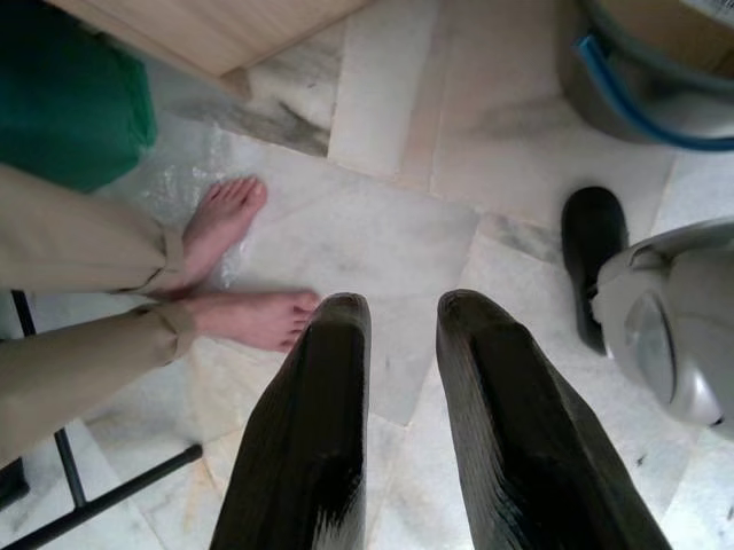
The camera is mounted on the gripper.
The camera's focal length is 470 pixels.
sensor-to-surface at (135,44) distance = 49cm.
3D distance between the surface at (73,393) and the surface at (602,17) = 57cm.
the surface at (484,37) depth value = 60cm.
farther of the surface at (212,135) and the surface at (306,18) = The surface at (212,135).
